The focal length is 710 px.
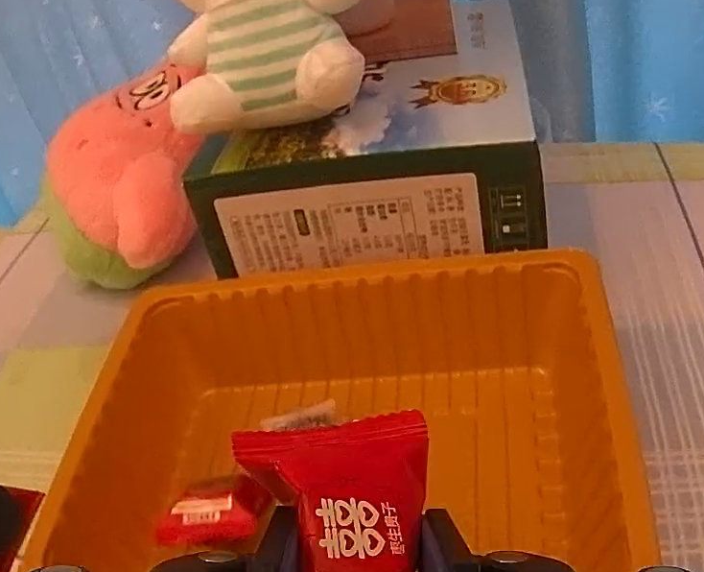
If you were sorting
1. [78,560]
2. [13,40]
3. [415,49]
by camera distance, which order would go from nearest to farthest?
[78,560], [415,49], [13,40]

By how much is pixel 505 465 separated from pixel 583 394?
0.06 metres

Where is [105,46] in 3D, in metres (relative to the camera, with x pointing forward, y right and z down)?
(0.873, -0.323, -0.320)

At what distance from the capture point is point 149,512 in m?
0.37

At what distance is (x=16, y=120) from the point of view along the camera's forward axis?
1.12 metres

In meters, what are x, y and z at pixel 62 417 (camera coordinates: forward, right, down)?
(0.463, -0.201, 0.088)

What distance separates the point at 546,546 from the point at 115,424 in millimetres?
233

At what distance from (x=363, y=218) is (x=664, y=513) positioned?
0.752 feet

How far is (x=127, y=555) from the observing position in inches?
13.55

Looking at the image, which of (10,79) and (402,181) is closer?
(402,181)

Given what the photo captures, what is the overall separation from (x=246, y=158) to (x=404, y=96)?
0.346 feet

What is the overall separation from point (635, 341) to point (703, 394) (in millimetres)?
58

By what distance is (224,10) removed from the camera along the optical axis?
388mm

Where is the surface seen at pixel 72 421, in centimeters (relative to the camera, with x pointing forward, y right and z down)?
(45.7, -19.1, 8.9)

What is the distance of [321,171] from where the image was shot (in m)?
0.40

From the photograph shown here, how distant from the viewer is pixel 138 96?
0.54 meters

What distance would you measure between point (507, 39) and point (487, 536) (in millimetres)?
345

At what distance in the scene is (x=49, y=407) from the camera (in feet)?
1.55

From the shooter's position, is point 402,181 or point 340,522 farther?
point 402,181

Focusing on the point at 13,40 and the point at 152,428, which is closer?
the point at 152,428

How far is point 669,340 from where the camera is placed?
40.8 centimetres

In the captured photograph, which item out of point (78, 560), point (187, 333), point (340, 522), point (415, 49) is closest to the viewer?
point (340, 522)

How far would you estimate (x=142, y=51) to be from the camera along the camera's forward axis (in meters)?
0.82
